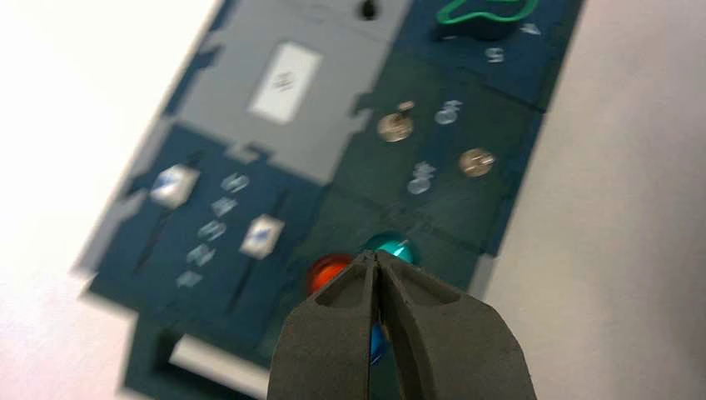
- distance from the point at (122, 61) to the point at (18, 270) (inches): 6.2
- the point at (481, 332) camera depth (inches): 3.0
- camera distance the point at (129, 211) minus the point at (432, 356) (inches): 5.2
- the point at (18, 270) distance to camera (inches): 9.2
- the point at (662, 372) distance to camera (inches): 11.9
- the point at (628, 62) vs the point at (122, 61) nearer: point at (122, 61)
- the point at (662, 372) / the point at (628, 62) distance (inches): 11.0
